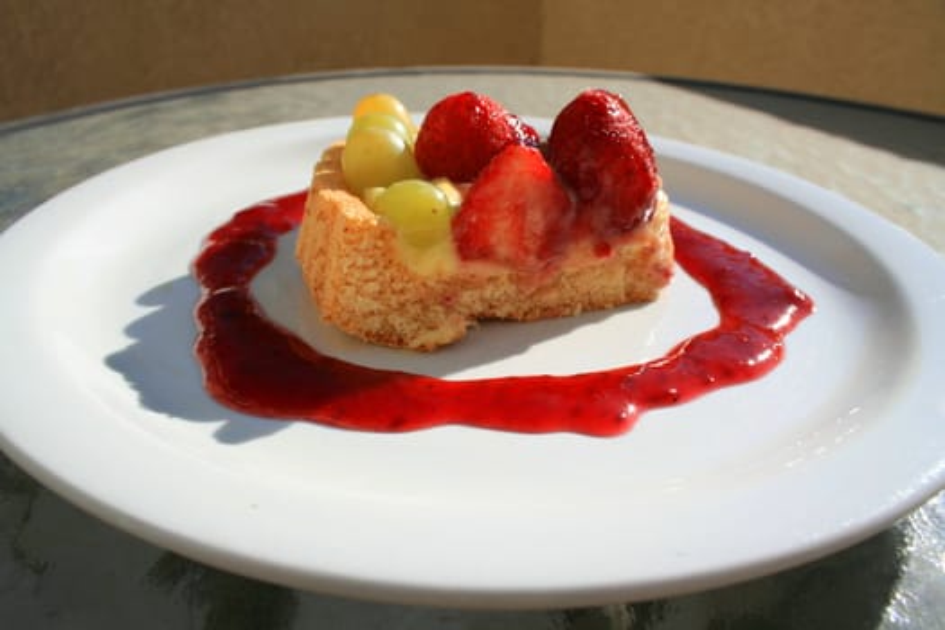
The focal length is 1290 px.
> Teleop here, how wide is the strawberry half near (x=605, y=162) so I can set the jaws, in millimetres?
25 millimetres.
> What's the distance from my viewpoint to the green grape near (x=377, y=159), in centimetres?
35.8 centimetres.
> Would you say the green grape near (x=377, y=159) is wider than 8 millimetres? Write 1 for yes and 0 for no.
1
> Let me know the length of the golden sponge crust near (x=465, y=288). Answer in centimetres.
9.9 centimetres.
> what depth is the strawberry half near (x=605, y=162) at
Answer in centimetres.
34.3 centimetres.
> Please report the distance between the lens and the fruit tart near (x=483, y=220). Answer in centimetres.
34.0 centimetres.
